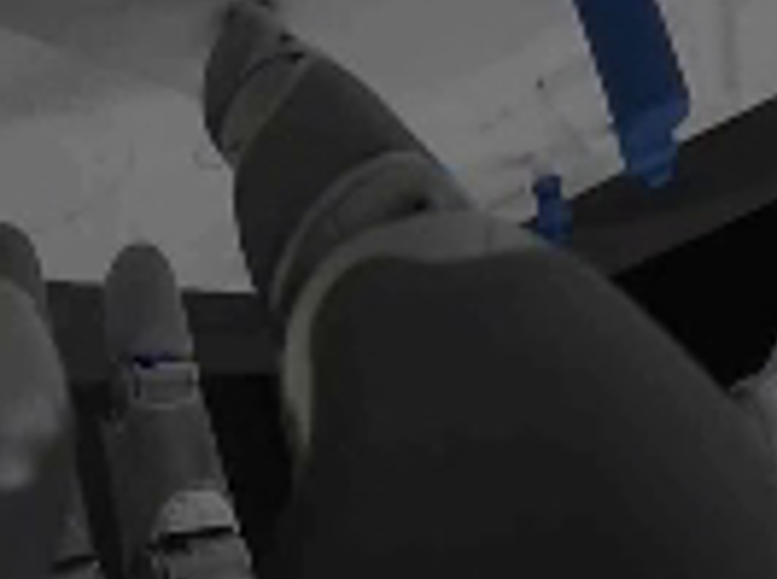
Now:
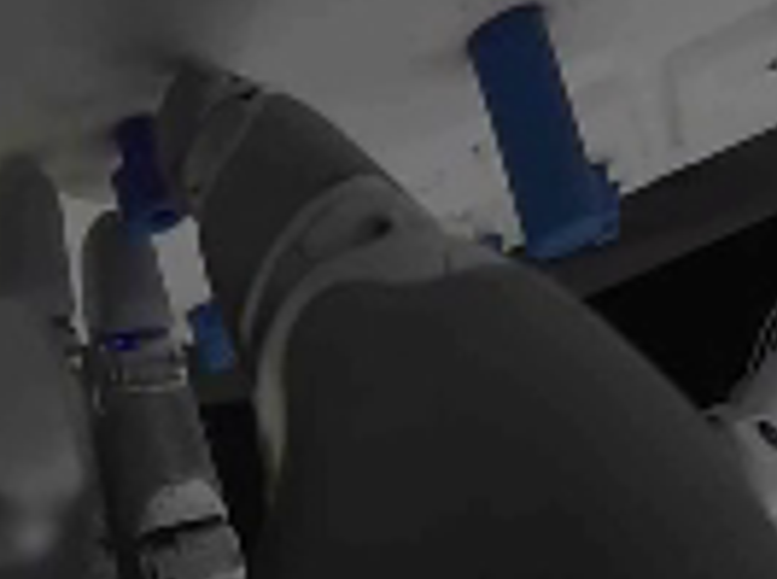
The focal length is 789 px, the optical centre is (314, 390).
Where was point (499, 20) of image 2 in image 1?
out of view
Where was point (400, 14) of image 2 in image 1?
out of view
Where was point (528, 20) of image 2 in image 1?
out of view
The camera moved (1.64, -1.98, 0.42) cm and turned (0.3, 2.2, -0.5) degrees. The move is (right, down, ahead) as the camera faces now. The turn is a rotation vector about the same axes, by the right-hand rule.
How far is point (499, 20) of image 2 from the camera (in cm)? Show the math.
Match in image 1: out of view, so can't triangulate
Estimated depth ≈ 15.6 cm
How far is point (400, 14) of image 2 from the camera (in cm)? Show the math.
Match in image 1: out of view, so can't triangulate
Estimated depth ≈ 14.3 cm
